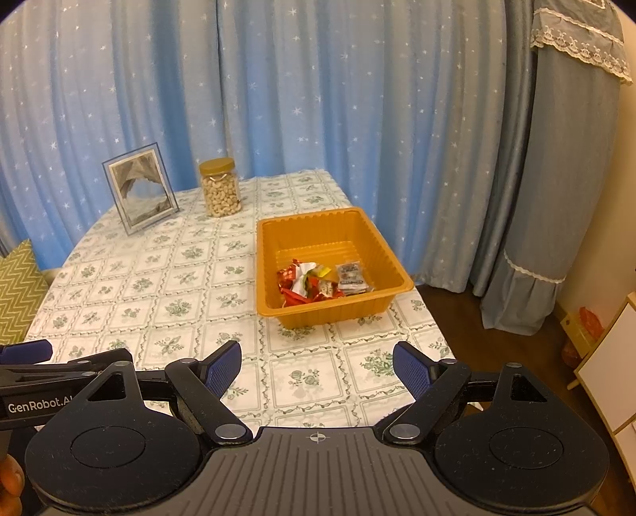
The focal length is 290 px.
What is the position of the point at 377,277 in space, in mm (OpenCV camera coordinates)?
(102, 5, 496)

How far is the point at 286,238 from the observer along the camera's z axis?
596 mm

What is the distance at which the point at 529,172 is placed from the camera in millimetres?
953

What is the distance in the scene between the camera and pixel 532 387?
66 millimetres

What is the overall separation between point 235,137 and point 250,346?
2.557 ft

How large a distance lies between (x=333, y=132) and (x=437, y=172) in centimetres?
52.0

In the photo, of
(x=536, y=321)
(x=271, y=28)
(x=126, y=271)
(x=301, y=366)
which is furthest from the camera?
(x=536, y=321)

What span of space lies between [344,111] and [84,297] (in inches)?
39.77

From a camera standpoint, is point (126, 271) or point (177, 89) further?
point (177, 89)

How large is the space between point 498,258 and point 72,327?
1656mm

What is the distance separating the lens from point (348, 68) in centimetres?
87.7

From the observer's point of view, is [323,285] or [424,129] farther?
[424,129]

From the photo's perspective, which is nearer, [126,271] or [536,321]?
[126,271]

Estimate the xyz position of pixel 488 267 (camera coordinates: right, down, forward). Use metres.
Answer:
(0.889, -0.038, 1.360)

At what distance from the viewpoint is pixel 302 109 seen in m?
0.896

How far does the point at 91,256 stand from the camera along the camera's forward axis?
64.2 cm

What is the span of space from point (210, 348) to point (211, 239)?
32.1cm

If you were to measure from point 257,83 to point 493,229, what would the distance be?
3.999ft

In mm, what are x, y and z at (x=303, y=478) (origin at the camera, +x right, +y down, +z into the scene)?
(-2, 36, 44)

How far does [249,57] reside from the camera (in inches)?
30.94

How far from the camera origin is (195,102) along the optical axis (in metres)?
0.784

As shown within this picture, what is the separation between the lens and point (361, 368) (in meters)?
0.375

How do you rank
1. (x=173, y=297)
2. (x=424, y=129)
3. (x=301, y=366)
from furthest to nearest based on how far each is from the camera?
(x=424, y=129), (x=173, y=297), (x=301, y=366)
